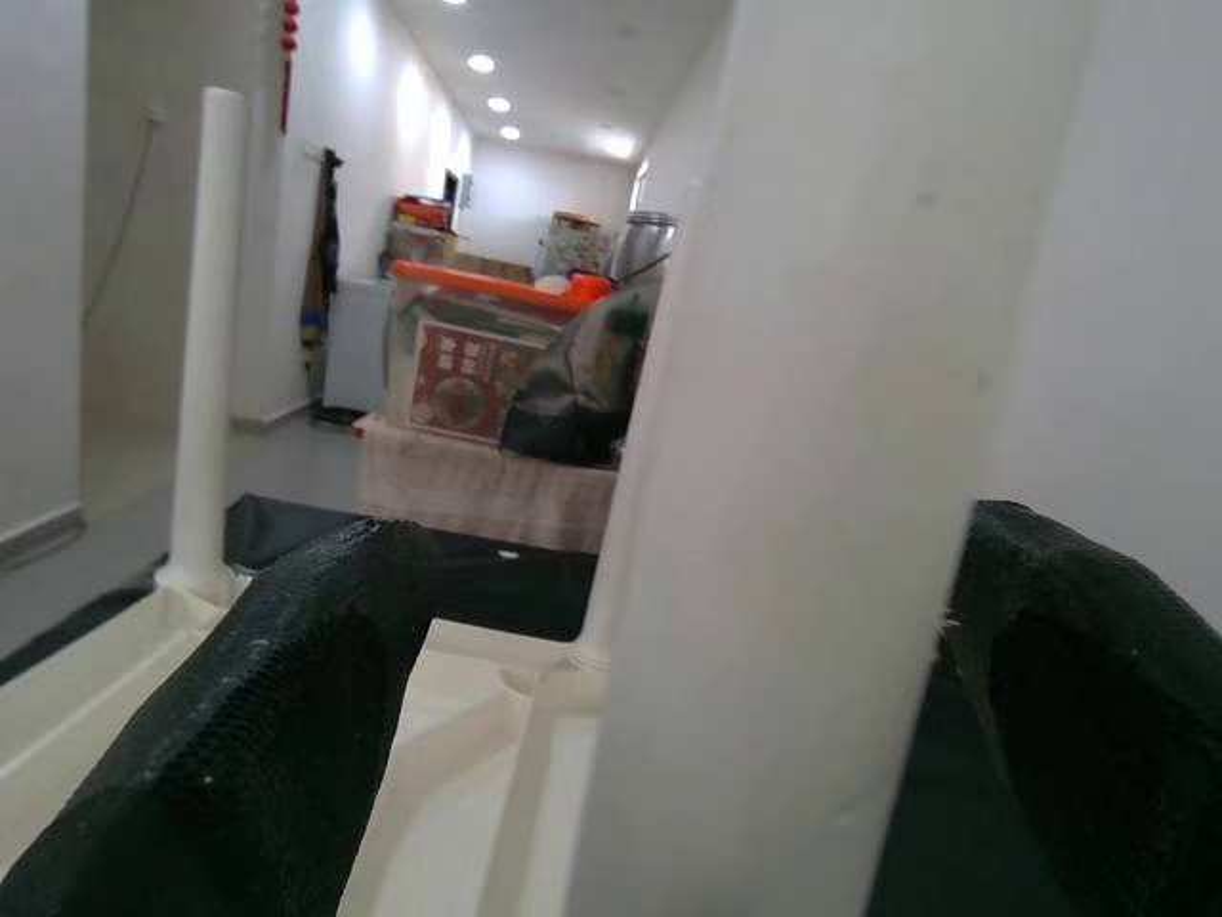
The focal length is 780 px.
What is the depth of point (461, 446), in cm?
128.9
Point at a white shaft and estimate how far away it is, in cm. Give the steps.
Pixel: (197, 572)
Edges: (195, 592), (211, 88)
Apparent size = √((211 − 195)² + (592 − 88)²) = 504 px
Real size ≈ 33.9 cm
Depth = focal length × real size / apparent size = 780 × 33.9 / 504 = 52.5 cm
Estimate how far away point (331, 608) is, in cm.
7.2
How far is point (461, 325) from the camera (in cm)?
127.7
